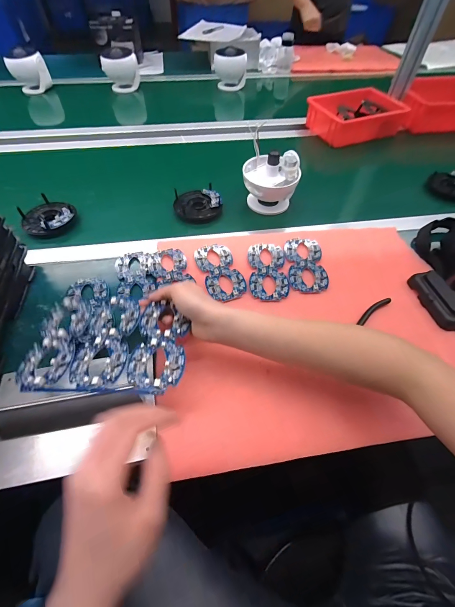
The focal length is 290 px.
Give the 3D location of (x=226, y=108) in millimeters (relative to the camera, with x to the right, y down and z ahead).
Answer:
(-3, -789, 1160)

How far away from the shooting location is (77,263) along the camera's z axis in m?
0.534

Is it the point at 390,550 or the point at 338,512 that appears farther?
the point at 338,512

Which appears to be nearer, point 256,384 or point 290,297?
point 256,384

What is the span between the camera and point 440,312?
1.460ft

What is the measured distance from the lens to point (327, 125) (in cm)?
81.0

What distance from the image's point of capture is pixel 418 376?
28.2 centimetres

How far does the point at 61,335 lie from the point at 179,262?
221mm

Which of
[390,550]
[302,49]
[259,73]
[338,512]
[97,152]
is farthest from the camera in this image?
[302,49]

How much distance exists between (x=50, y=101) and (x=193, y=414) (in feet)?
4.176

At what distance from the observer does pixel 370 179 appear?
106.2cm

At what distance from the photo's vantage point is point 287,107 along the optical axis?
1.543 meters

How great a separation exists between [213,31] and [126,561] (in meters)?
1.637

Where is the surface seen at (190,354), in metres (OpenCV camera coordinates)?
(-0.052, 0.071, 0.399)

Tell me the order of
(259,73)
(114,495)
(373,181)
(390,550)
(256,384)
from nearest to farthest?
(114,495) → (256,384) → (390,550) → (373,181) → (259,73)

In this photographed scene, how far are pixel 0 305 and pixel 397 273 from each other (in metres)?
0.653

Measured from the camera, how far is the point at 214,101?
1149 mm

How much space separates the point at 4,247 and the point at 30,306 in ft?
0.329

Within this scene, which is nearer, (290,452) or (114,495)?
(114,495)

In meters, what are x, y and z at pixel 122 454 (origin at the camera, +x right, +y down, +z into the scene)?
(-0.074, 0.107, 0.203)

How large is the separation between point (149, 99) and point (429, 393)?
137.6 cm

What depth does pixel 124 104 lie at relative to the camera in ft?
3.594

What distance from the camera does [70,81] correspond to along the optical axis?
40.36 inches
